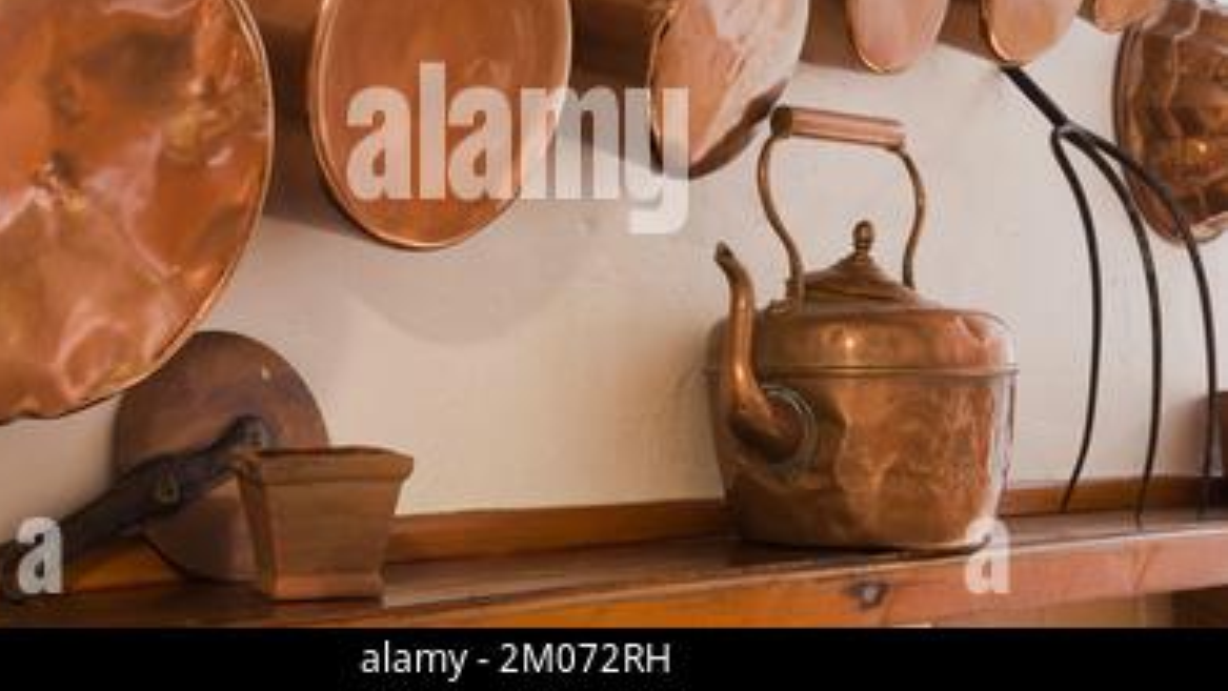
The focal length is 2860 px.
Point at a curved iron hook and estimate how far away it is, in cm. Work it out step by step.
Location: (1134, 219)
Endpoints: (1021, 70), (1210, 506)
Apparent size = sqrt((1210 - 1021)^2 + (506 - 70)^2) = 475 px
Physical size ≈ 36.0 cm
Distance from the camera = focal length * physical size / apparent size = 2860 * 36.0 / 475 = 216.8 cm
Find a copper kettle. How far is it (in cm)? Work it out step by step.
Location: (860, 392)
Endpoints: (797, 112), (891, 547)
Apparent size = sqrt((891 - 797)^2 + (547 - 112)^2) = 445 px
Physical size ≈ 28.6 cm
Distance from the camera = focal length * physical size / apparent size = 2860 * 28.6 / 445 = 183.8 cm
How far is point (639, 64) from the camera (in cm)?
184.6
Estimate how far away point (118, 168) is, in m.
1.579
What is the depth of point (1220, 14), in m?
2.414
